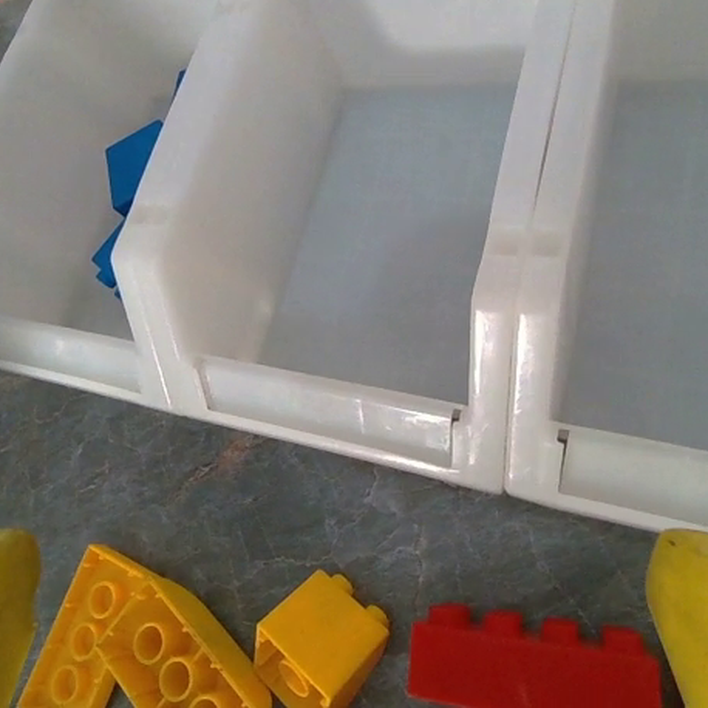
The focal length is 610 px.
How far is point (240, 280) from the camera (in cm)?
23.4
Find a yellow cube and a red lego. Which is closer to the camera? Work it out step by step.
Yellow cube: at (322, 642), depth ~ 18.5 cm
Red lego: at (489, 665), depth ~ 16.3 cm
Comparison: 16.3 < 18.5
Closer to the camera: red lego
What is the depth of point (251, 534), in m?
0.233
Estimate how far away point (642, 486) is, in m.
0.157
